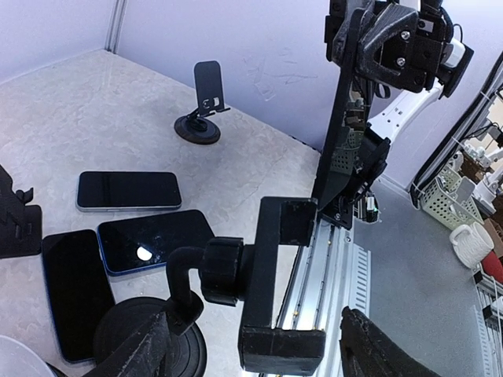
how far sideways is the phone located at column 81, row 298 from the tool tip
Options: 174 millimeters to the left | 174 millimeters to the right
174 millimeters to the left
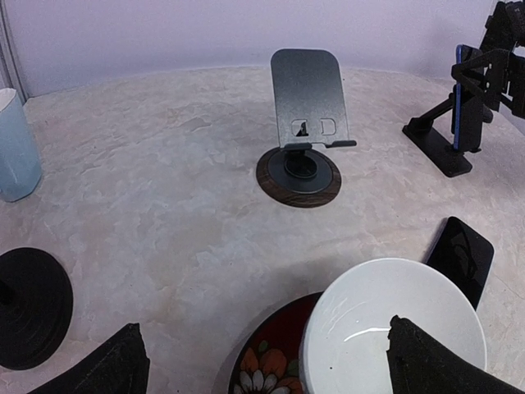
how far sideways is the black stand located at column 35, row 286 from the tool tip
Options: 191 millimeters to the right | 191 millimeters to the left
191 millimeters to the left
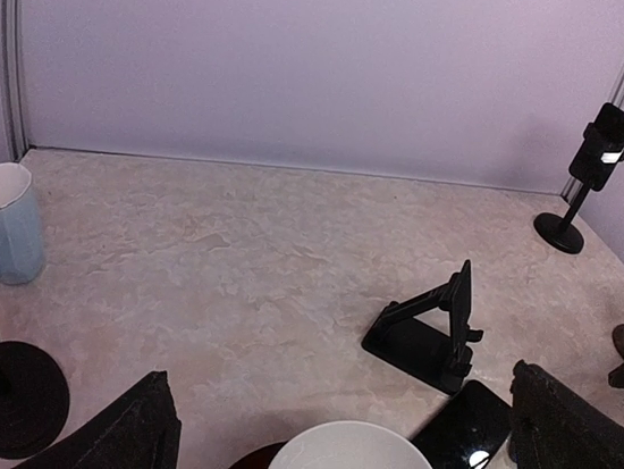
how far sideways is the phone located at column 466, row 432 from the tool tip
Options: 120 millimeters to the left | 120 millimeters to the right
120 millimeters to the right
